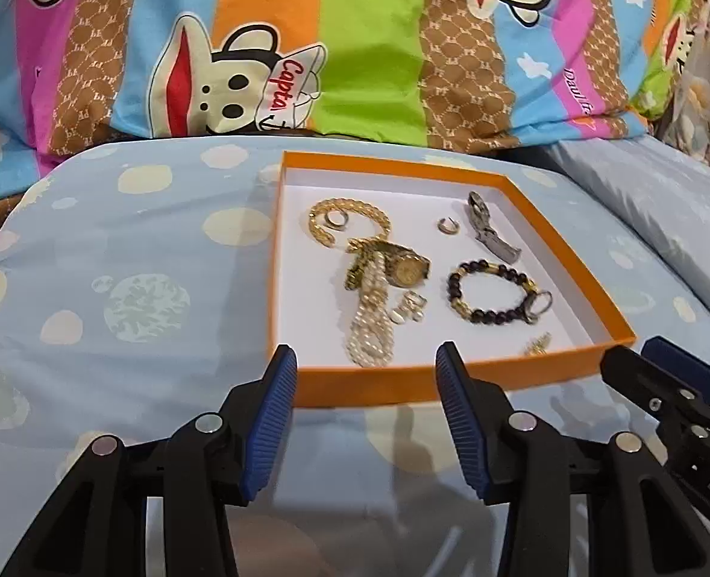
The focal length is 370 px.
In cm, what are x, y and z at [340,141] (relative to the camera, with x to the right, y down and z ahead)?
(-1.7, -16.5, 39.5)

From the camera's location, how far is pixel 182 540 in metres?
0.047

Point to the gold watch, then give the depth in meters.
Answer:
(405, 268), 0.224 meters

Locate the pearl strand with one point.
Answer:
(372, 324)

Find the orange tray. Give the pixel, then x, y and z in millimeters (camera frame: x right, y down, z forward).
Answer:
(412, 384), at (25, 42, 155)

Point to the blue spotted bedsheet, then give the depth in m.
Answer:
(135, 297), 0.186 m

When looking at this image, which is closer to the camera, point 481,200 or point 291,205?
point 291,205

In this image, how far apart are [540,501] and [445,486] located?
98 millimetres

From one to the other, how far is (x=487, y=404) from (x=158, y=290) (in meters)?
0.183

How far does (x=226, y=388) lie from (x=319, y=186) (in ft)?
0.638

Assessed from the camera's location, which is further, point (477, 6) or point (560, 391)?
point (477, 6)

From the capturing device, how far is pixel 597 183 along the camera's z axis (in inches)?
15.75

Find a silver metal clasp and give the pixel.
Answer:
(490,229)

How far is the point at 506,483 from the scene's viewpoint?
0.065 meters

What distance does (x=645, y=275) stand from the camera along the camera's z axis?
0.941ft

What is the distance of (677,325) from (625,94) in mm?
587

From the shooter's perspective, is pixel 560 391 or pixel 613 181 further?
pixel 613 181

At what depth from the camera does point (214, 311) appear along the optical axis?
19.1 cm

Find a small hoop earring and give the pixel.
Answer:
[446,225]

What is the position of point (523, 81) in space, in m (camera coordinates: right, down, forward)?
(0.256, -0.309, 0.454)

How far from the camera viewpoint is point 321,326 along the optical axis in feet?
0.641

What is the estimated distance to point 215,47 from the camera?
332 mm

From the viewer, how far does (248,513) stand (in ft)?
0.396
